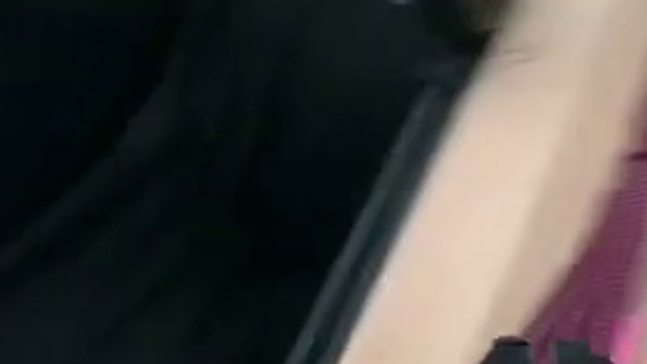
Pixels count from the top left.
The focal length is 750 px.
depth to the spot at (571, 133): 27.1 centimetres
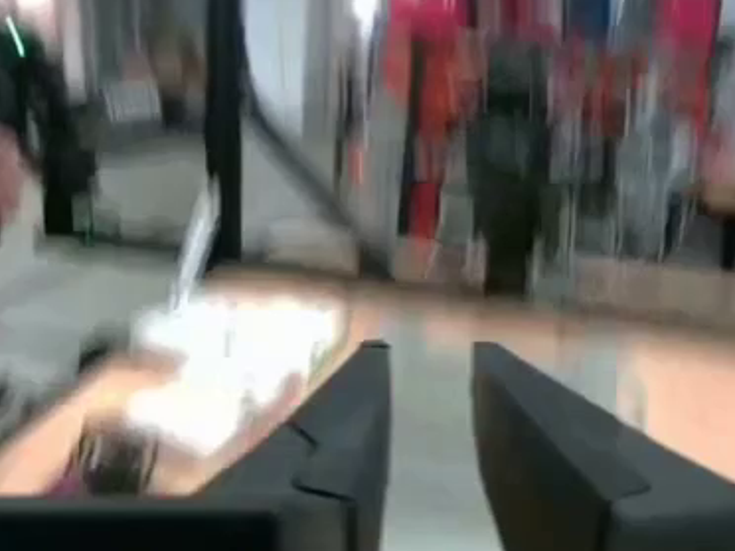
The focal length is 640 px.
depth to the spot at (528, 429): 7.7 centimetres
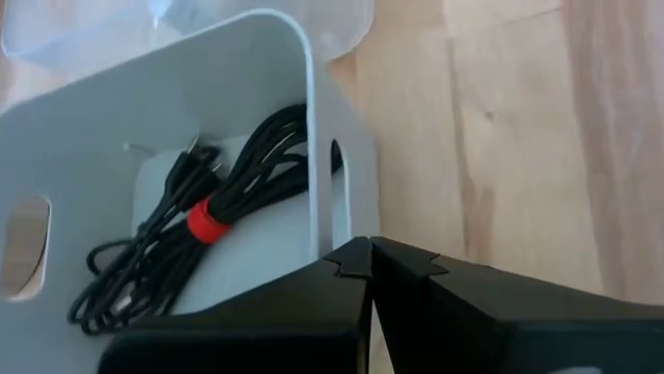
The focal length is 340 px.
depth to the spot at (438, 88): 16.2 centimetres
